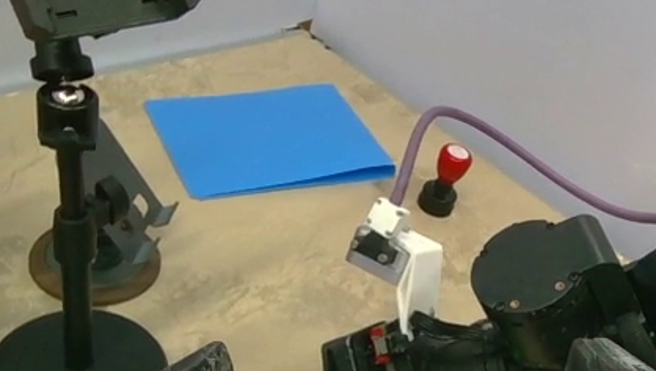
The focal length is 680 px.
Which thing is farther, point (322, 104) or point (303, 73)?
point (303, 73)

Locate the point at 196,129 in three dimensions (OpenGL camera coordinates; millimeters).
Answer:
(-132, 56, -738)

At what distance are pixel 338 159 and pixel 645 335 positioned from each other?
0.469 metres

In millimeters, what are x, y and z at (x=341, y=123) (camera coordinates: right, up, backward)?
(18, 71, -798)

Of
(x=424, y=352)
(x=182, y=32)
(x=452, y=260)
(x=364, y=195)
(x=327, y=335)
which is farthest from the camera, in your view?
(x=182, y=32)

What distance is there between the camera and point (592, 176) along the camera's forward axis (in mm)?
804

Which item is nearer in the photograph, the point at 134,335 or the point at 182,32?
the point at 134,335

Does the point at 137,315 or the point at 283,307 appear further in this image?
the point at 283,307

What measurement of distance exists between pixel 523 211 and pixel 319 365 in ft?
1.187

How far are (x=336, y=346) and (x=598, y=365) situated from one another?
0.234 metres

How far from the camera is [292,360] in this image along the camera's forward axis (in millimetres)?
534

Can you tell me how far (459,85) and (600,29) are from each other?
0.213 metres

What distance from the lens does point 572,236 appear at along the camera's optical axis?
302 millimetres

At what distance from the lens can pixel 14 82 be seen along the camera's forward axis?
74.2 centimetres

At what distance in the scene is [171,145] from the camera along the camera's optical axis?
711 millimetres

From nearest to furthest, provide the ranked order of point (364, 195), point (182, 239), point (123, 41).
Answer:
point (182, 239) → point (364, 195) → point (123, 41)

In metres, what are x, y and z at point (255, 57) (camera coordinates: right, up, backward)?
(-0.088, 0.161, -0.901)

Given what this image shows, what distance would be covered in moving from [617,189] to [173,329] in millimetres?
544

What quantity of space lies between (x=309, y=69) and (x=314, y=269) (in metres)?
0.371

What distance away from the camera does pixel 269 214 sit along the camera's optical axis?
0.665 meters

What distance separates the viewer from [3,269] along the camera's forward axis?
0.545 meters

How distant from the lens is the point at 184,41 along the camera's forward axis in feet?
2.871

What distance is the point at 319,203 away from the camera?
698mm
